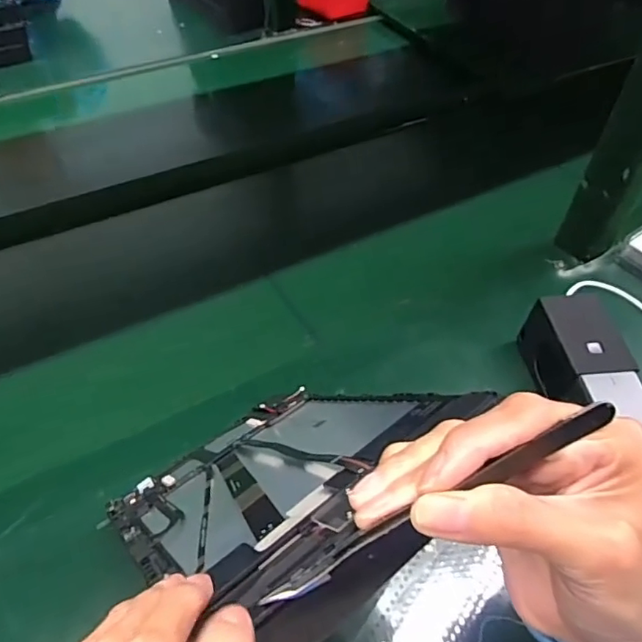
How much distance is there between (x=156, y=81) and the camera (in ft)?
3.80

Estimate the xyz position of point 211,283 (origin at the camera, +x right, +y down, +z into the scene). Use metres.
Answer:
(-0.316, -0.105, 1.533)

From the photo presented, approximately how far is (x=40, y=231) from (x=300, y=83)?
2.433 feet

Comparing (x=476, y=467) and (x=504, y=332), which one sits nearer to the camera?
(x=476, y=467)

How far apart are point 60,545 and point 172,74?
41.26 inches

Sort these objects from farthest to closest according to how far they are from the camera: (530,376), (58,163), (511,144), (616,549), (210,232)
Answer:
(210,232)
(58,163)
(511,144)
(530,376)
(616,549)

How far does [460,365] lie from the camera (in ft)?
1.63

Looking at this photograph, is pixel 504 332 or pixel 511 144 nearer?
pixel 504 332

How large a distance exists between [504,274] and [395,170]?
30.14 inches

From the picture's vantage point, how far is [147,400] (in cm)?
48.3

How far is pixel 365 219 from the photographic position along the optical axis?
4.484 feet

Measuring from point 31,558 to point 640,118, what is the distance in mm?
589

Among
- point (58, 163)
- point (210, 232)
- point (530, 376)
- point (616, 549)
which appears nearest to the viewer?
point (616, 549)

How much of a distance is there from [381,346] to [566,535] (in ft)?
1.16

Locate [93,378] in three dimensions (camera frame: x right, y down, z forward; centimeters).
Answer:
(-20.4, 5.2, 47.2)

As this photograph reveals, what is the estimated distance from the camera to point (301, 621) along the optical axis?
0.572ft

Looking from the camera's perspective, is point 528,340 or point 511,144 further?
point 511,144

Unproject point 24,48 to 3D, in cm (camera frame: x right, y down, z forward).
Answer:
(-48.2, -44.1, 86.7)

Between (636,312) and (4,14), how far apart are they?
37.66 inches

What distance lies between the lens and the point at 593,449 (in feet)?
0.53

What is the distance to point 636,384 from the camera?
0.41 meters

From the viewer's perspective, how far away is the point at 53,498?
15.70 inches

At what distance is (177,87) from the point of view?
116.8cm
